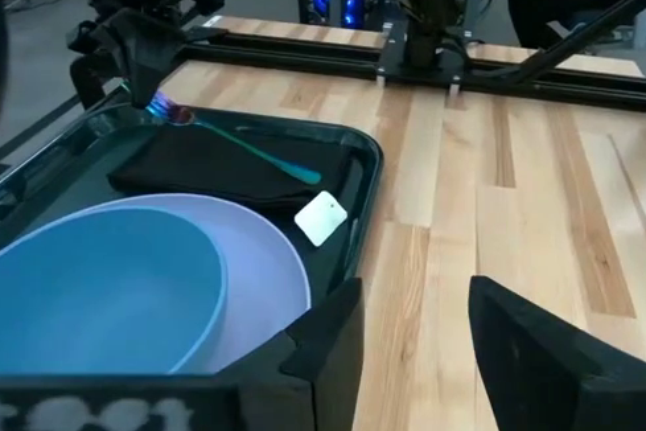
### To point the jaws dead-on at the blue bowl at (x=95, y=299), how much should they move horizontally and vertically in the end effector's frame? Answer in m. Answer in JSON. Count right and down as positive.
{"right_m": -0.214, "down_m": 0.099}

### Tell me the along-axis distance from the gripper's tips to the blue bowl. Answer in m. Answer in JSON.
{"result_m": 0.166}

